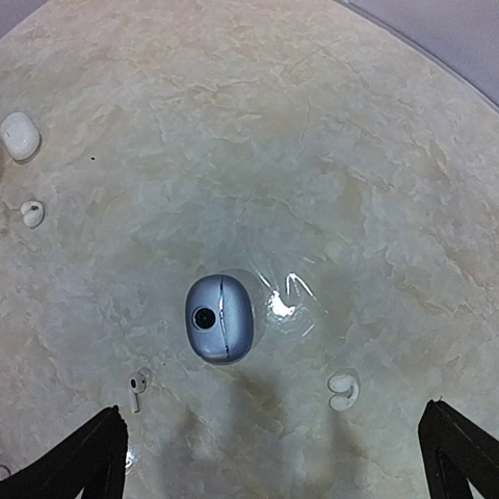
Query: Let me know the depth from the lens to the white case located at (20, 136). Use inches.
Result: 11.4in.
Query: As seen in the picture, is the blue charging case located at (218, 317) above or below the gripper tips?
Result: In the picture, the blue charging case located at (218, 317) is above the gripper tips.
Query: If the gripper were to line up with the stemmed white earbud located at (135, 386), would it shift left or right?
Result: Going by the photo, left.
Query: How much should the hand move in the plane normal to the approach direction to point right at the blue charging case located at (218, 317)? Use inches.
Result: It's 1.4in left and 2.1in down.
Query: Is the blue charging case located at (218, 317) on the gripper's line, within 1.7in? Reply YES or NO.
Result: NO
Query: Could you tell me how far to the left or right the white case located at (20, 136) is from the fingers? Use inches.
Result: Maybe 10.0in left.
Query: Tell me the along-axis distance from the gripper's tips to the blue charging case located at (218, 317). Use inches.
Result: 5.2in.
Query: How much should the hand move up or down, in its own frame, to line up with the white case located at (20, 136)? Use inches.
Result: The gripper should go 2.7in up.
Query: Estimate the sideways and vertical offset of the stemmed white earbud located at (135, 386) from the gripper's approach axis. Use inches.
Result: Shift 4.1in left and 4.5in down.
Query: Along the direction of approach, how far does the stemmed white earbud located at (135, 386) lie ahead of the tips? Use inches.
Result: Something like 4.6in.
